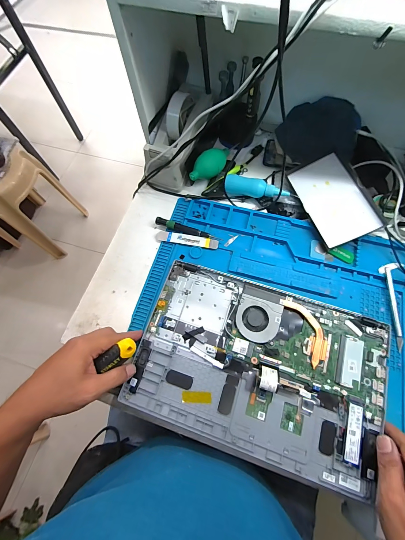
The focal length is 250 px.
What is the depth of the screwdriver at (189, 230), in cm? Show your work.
Opposite edges: (155, 221), (219, 239)
Physical span across the view: about 12.5 cm
Span in the image = sqrt((219 - 155)^2 + (239 - 221)^2) = 66 px
Distance from the camera = focal length * physical span / span in the image = 250 * 12.5 / 66 = 47.3 cm
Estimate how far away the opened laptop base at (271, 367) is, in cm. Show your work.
Opposite edges: (139, 343), (384, 418)
Physical span across the view: about 38.8 cm
Span in the image = sqrt((384 - 139)^2 + (418 - 343)^2) = 256 px
Distance from the camera = focal length * physical span / span in the image = 250 * 38.8 / 256 = 37.9 cm
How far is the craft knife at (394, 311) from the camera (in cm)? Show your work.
Opposite edges: (393, 263), (399, 352)
Physical span across the view: about 14.8 cm
Span in the image = sqrt((399 - 393)^2 + (352 - 263)^2) = 89 px
Distance from the camera = focal length * physical span / span in the image = 250 * 14.8 / 89 = 41.6 cm
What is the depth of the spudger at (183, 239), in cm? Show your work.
Opposite edges: (155, 235), (218, 245)
Physical span across the view: about 11.8 cm
Span in the image = sqrt((218 - 155)^2 + (245 - 235)^2) = 64 px
Distance from the camera = focal length * physical span / span in the image = 250 * 11.8 / 64 = 46.1 cm
